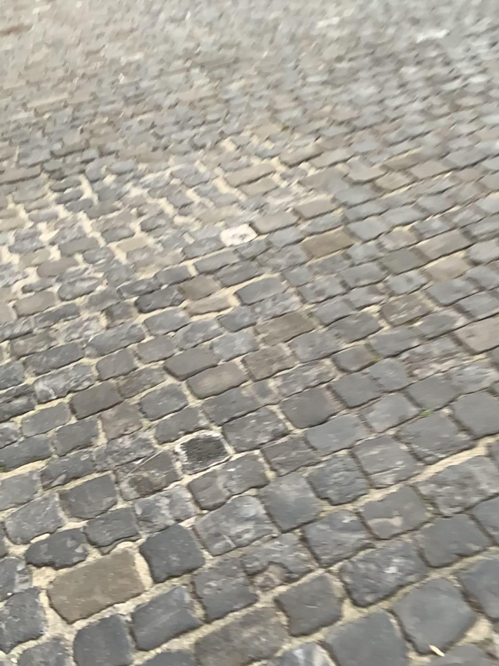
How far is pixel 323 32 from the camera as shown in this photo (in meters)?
5.05

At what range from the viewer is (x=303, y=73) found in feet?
14.4

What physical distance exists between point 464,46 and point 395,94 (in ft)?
2.81

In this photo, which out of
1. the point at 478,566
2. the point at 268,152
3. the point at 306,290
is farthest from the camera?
the point at 268,152

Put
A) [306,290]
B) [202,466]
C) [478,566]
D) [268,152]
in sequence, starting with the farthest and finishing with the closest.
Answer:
[268,152]
[306,290]
[202,466]
[478,566]

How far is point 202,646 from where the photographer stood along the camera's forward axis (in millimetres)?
1465

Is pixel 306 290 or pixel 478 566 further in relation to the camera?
pixel 306 290

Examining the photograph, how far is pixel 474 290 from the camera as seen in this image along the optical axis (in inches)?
90.9

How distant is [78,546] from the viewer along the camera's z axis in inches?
67.9

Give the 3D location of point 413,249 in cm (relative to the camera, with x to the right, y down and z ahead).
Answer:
(57, -29, 256)

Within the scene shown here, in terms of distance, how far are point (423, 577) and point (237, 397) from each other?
0.76m

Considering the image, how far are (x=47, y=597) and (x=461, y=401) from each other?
1128 millimetres

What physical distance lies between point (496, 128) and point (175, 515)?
2.44 metres

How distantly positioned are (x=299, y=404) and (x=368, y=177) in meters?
1.42

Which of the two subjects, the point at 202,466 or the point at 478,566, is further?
the point at 202,466

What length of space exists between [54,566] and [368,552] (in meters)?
0.72

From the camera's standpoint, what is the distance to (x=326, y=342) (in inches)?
87.1

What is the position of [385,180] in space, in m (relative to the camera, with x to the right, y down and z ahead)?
(0.56, -0.63, 3.04)

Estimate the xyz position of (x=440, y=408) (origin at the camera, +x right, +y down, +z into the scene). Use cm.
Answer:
(50, 20, 192)

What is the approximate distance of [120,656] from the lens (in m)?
1.47

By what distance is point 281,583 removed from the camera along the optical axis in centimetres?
156

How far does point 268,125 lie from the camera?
3769mm
